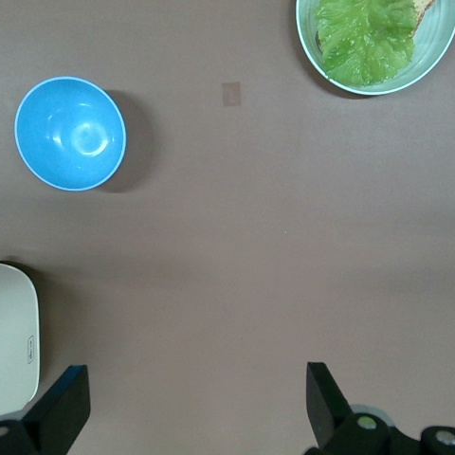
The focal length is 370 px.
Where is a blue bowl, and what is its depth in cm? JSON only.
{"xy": [71, 137], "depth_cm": 49.1}
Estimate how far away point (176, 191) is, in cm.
51.0
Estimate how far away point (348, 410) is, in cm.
11.5
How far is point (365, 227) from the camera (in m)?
0.519
